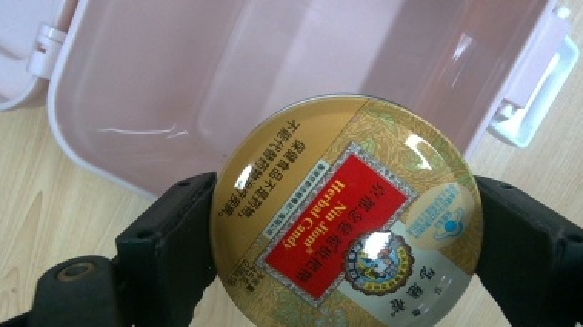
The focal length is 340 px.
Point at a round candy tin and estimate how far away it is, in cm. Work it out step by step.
Position in the image: (346, 204)
Endpoints: (252, 133), (439, 320)
Size in pixels = sqrt((439 - 252)**2 + (320 - 133)**2) = 264 px
Actual size ~ 6.7 cm
Depth = focal length * actual size / size in pixels = 340 * 6.7 / 264 = 8.6 cm
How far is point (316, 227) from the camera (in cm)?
8.2
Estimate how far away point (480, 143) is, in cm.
24.1
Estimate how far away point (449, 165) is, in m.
0.08
